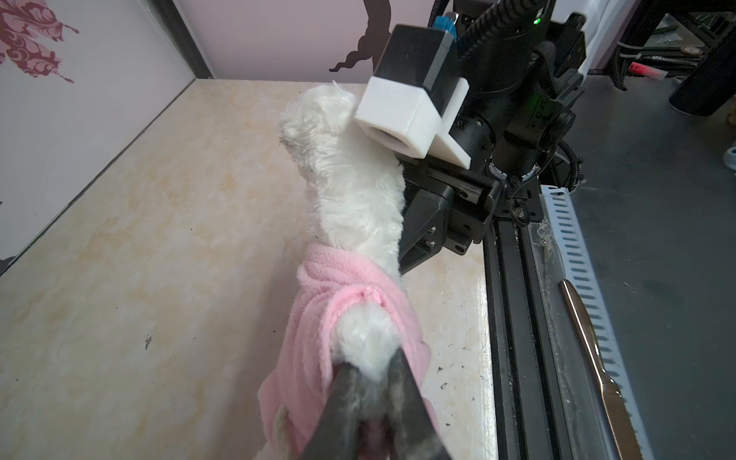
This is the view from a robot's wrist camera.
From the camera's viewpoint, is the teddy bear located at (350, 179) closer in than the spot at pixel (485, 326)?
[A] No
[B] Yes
[B] Yes
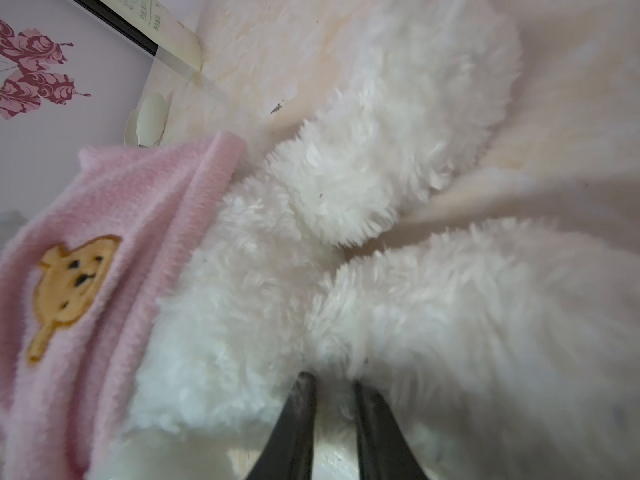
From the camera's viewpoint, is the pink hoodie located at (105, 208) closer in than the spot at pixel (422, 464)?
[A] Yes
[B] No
[B] No
